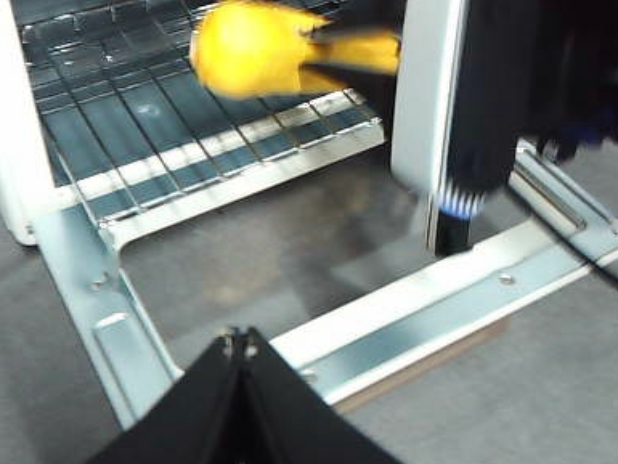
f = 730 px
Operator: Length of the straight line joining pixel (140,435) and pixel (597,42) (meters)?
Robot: 0.201 meters.
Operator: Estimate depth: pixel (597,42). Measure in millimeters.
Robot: 236 millimeters.
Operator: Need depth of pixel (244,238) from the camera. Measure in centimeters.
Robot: 43.9 centimeters.
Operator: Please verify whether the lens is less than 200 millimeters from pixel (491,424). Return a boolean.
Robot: False
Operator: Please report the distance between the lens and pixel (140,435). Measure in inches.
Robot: 3.5 inches.
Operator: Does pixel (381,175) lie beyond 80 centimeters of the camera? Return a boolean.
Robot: False
